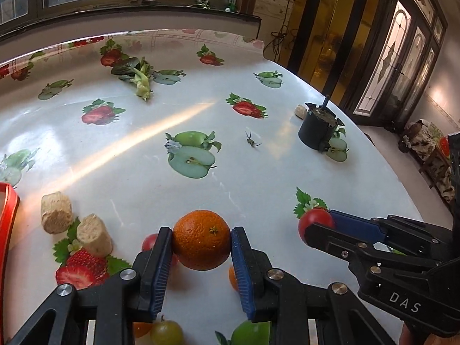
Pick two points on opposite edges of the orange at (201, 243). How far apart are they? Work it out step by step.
Physical span ≈ 3.4 cm
Edges: (201, 210), (201, 270)
Span in the image = 270 - 210 = 60 px
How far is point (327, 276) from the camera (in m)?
0.188
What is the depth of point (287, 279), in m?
0.071
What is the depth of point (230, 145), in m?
0.307
